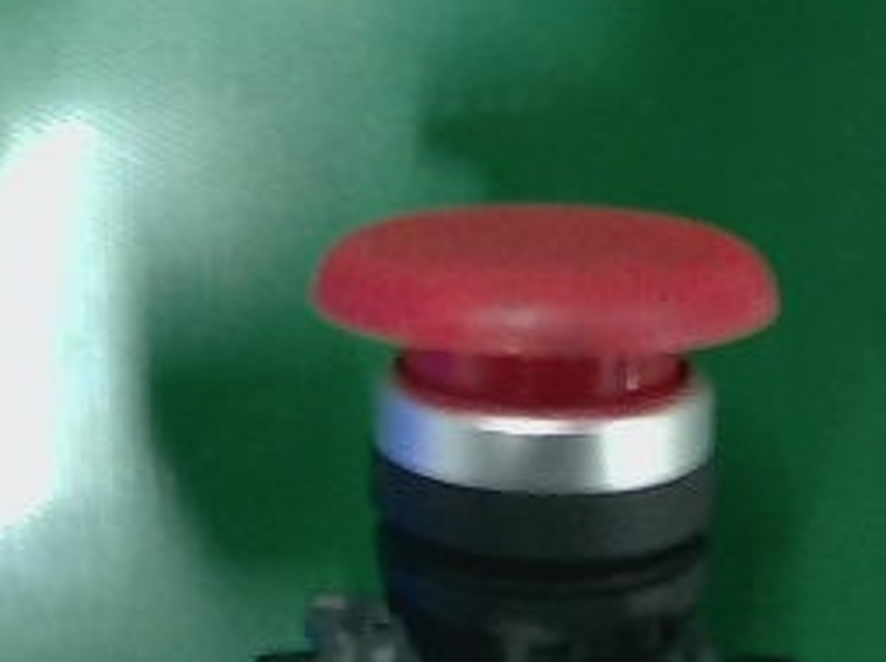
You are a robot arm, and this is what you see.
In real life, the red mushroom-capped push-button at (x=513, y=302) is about 4.1cm long.
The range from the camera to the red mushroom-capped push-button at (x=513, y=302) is 13.8cm.
